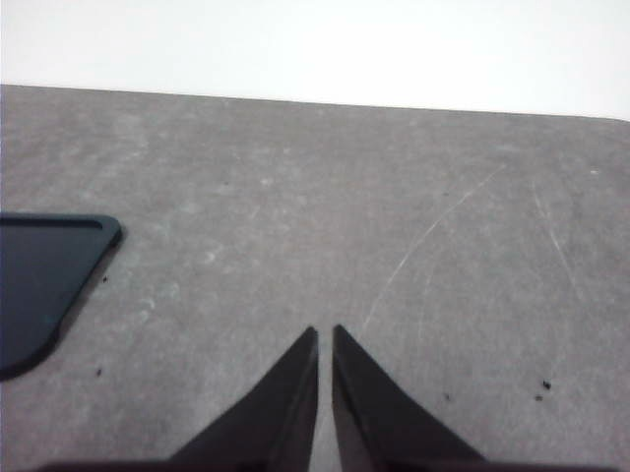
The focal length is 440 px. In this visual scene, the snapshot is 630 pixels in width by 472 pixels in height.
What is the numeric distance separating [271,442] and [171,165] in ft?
1.461

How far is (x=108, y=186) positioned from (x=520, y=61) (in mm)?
579

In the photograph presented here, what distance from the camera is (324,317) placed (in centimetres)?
29.8

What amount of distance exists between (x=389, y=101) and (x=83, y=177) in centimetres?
44.4

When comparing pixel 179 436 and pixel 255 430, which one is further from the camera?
pixel 179 436

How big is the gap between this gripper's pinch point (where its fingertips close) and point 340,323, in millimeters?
174

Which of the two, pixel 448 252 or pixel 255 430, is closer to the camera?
pixel 255 430

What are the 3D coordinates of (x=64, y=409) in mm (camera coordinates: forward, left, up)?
(230, 133, -90)

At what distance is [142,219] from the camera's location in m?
0.384

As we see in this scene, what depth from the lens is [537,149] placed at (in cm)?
57.4

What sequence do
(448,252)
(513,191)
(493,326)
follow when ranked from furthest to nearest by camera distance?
1. (513,191)
2. (448,252)
3. (493,326)

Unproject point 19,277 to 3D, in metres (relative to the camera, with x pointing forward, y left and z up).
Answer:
(0.306, 0.209, -0.030)

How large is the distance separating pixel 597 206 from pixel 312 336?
0.444 meters

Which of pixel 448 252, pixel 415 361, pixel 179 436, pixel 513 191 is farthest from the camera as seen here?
pixel 513 191

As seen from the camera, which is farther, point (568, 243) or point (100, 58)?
point (100, 58)

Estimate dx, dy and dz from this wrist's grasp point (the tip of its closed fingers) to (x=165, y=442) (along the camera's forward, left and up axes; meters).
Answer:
(0.096, 0.078, -0.072)

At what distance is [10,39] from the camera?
640 millimetres

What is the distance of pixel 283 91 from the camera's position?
2.227 ft

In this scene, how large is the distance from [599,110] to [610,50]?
3.53 inches

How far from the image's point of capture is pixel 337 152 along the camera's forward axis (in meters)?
0.530

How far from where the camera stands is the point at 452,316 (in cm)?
30.5

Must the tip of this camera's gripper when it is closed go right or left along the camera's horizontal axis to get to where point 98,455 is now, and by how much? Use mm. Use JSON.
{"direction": "left", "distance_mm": 107}

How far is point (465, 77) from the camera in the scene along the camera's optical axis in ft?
2.177

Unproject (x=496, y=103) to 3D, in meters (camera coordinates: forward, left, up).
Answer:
(0.686, -0.267, 0.202)

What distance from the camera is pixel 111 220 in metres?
0.364

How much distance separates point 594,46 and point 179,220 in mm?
626

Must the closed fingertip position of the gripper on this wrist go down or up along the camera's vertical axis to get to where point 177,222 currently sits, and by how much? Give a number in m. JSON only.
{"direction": "up", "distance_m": 0.040}
